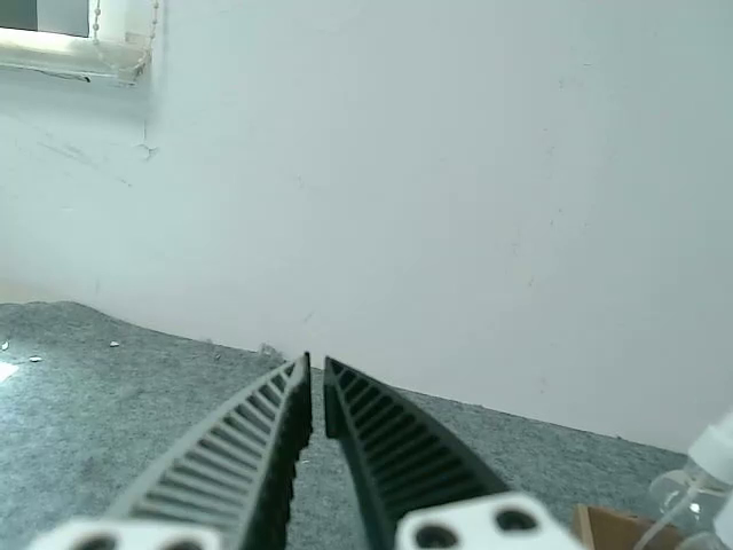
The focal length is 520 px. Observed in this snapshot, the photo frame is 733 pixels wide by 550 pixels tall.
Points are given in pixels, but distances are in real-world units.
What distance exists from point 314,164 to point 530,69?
0.197 metres

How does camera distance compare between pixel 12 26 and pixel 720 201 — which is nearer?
pixel 720 201

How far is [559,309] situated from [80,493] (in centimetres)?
38.7

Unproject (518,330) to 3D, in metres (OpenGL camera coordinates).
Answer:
(0.140, -0.048, -0.469)

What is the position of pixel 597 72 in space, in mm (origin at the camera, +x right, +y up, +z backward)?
(181, 159, -403)

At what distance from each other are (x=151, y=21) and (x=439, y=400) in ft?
1.435

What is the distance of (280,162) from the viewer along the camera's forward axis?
47.6cm

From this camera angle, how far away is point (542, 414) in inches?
19.05

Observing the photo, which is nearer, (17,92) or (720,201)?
(720,201)

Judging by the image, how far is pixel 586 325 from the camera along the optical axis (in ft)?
1.494

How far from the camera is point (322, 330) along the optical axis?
1.673ft

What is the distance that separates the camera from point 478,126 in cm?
43.2

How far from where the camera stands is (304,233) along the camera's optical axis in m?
0.489

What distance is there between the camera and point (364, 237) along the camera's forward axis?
18.80 inches

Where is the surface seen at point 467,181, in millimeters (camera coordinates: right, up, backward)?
(89, 83, -445)

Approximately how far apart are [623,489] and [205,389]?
1.147ft

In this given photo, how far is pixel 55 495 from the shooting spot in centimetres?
31.2

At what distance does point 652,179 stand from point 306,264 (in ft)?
0.998

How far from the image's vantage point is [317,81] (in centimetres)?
45.1

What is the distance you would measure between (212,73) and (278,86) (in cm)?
6.4
